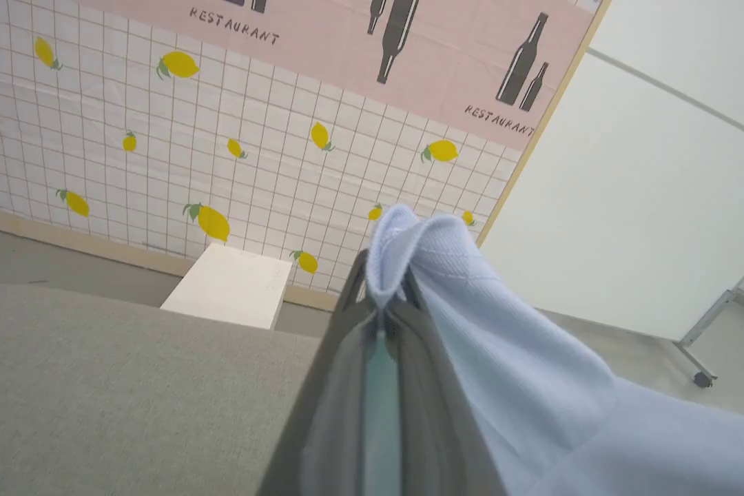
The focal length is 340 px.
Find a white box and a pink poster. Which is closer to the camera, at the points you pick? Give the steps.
White box: at (227, 286), depth ≈ 77.9 cm
Pink poster: at (424, 47), depth ≈ 67.3 cm
Depths: 67.3 < 77.9
Closer: pink poster
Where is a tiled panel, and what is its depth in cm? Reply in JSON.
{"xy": [134, 137], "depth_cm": 74.6}
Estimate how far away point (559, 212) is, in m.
1.050
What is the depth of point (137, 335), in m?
0.367
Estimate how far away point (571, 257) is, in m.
1.138
